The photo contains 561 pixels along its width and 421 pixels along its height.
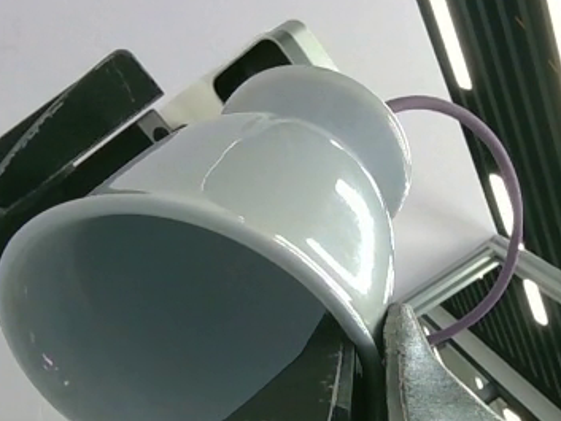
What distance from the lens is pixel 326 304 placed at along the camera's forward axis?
11.4 cm

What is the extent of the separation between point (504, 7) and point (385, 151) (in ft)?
8.661

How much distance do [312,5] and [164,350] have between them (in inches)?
26.89

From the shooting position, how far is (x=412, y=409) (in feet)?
0.265

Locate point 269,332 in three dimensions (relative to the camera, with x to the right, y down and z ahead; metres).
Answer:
(-0.003, 0.033, 0.169)

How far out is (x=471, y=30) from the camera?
9.320 ft

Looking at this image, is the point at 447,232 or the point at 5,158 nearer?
the point at 5,158

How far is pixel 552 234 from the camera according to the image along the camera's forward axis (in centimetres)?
311.2

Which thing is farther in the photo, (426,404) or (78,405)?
(78,405)

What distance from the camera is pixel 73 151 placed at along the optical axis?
0.219 m

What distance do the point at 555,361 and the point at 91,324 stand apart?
4081 millimetres

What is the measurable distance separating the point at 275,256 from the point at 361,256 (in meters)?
0.025

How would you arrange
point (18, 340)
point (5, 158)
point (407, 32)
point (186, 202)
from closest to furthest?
point (186, 202) → point (18, 340) → point (5, 158) → point (407, 32)

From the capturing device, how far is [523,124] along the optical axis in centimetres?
284.0

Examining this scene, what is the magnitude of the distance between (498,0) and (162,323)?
8.862 feet

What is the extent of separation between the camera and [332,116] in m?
0.177

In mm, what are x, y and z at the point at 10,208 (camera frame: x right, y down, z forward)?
(-82, 0, 204)

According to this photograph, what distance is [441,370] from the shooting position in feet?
0.314

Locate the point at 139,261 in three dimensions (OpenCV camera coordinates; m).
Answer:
(-0.036, 0.013, 0.165)

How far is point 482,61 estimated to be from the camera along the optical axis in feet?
9.489

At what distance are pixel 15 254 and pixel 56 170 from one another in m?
0.086

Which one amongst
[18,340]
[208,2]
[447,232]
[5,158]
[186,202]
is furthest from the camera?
[447,232]

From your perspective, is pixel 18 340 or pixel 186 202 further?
pixel 18 340
